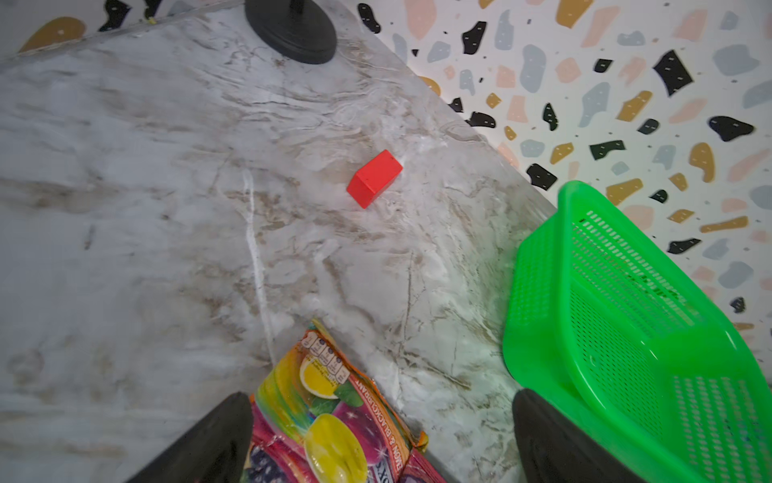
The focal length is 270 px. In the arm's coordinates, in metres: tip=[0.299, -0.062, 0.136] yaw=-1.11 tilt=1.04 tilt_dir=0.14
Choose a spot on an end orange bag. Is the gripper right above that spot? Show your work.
End orange bag: pixel (326, 438)
Where the gripper would land: (308, 405)
Gap right in the image ≈ 0.014 m
Gap up in the image ≈ -0.017 m
Image right, in the arm's axes = (cos(yaw), sin(yaw)) = (cos(-1.11), sin(-1.11)) = (0.445, -0.896)
Image up, in the arm's axes = (-sin(yaw), cos(yaw)) = (0.896, 0.445)
Move = gap right × image right + gap up × image up = 0.014 × (0.445, -0.896) + (-0.017) × (0.896, 0.445) = (-0.009, -0.020) m
Target = tip + move = (0.299, -0.062) + (-0.009, -0.020) = (0.290, -0.082) m
Length of the move = √((-0.009)² + (-0.020)²) = 0.022 m
Lined up (within 0.02 m)? 0.022 ≥ 0.02, so no
